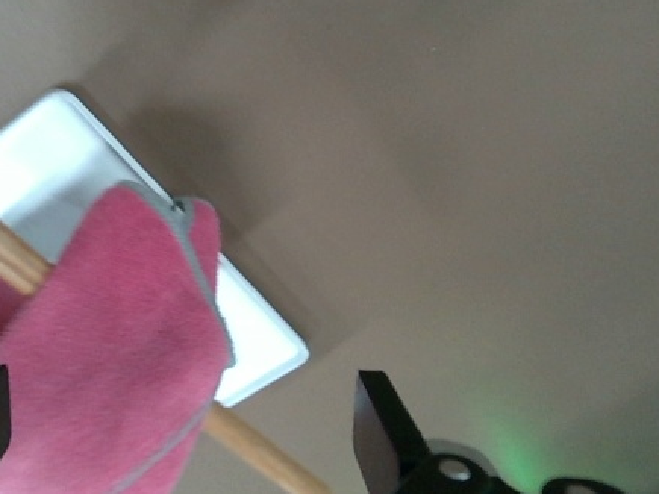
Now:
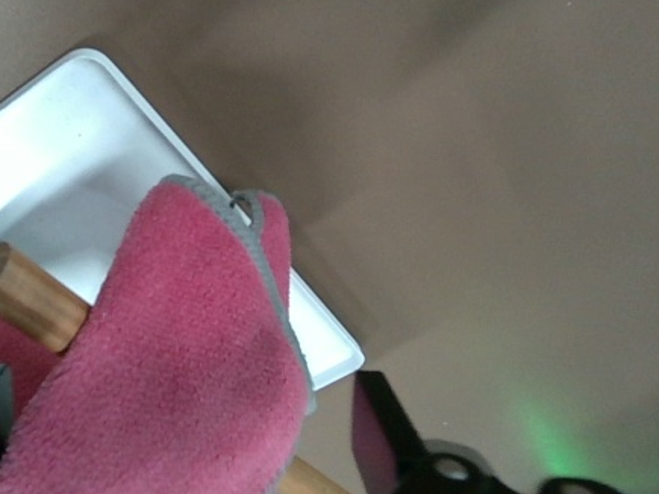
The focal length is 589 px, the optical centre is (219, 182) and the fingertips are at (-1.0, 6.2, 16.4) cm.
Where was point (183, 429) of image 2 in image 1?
[121, 357]
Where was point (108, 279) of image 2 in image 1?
[65, 246]
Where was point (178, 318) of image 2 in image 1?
[117, 276]
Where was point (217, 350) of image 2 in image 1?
[147, 301]
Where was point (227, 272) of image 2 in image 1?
[156, 245]
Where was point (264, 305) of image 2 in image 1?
[185, 272]
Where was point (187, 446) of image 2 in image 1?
[125, 371]
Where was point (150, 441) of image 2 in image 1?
[96, 362]
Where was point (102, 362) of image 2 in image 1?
[59, 301]
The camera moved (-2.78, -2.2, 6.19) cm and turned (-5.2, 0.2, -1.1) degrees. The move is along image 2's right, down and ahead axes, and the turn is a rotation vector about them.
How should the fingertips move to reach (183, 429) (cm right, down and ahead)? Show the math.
Match in image 1: (121, 357)
Lens distortion: small
Corrected for the turn = (121, 357) rotated by (5.2, -0.2, 1.1) degrees = (118, 298)
Parallax in y = 298 - 429 = -131 px
Pixels from centre = 298 - 182 = 116 px
Depth = (focal length · move down - pixels from centre · move ahead) / parallax = (589 · (-2.2) - 116 · 6.19) / (-131) = (-1295.8 - 718.04) / (-131) = -2013.84 / (-131) = 15.4 cm
Right of the camera = (x - centre x) · depth / focal length = (183 - 219) · 15.4 / 589 = -0.9 cm
Down from the camera = (y - centre y) · depth / focal length = (429 - 182) · 15.4 / 589 = 6.5 cm
Offset = (right, down, depth) - fingertips = (-0.9, 6.5, 15.4) - (-1.0, 6.2, 16.4) = (0.1, 0.3, -1.0) cm
If I closed now, would that point be between the fingertips? yes
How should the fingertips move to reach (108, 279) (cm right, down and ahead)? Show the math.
Match in image 1: (65, 246)
Lens distortion: small
Corrected for the turn = (65, 246) rotated by (5.2, -0.2, 1.1) degrees = (63, 189)
Parallax in y = 189 - 279 = -90 px
Pixels from centre = 189 - 182 = 7 px
Depth = (focal length · move down - pixels from centre · move ahead) / parallax = (589 · (-2.2) - 7 · 6.19) / (-90) = (-1295.8 - 43.33) / (-90) = -1339.13 / (-90) = 14.9 cm
Right of the camera = (x - centre x) · depth / focal length = (108 - 219) · 14.9 / 589 = -2.8 cm
Down from the camera = (y - centre y) · depth / focal length = (279 - 182) · 14.9 / 589 = 2.5 cm
Offset = (right, down, depth) - fingertips = (-2.8, 2.5, 14.9) - (-1.0, 6.2, 16.4) = (-1.8, -3.7, -1.5) cm
If I closed now, would that point be between the fingertips? no
